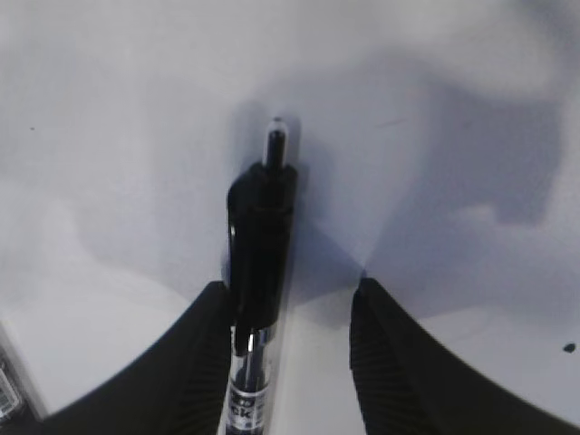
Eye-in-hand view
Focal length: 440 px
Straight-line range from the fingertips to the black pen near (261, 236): 25 millimeters.
